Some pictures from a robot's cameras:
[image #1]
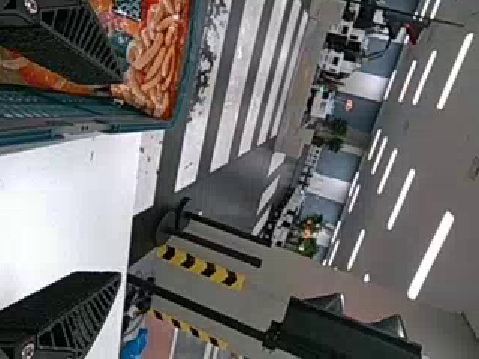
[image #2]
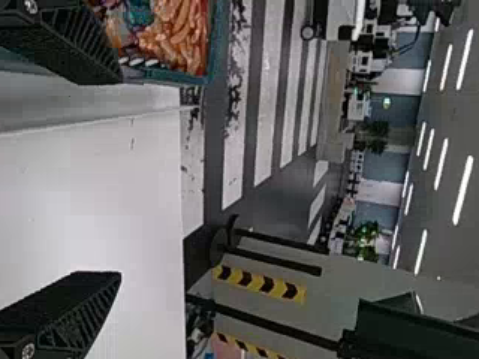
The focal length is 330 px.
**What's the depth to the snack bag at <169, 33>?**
1.2 feet.

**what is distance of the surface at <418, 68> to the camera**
43.7 feet.

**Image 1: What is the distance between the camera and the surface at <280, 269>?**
9.7 feet.

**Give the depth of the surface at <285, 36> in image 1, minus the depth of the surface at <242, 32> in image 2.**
6.7 feet.

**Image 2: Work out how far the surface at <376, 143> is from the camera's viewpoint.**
46.7 feet.

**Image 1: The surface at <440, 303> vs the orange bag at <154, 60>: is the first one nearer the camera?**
No.

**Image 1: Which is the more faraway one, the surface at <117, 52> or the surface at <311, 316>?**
The surface at <311, 316>.

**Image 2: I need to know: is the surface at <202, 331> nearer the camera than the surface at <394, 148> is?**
Yes.

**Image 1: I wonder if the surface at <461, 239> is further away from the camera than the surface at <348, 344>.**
Yes.

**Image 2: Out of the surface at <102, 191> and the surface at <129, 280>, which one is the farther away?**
The surface at <129, 280>.

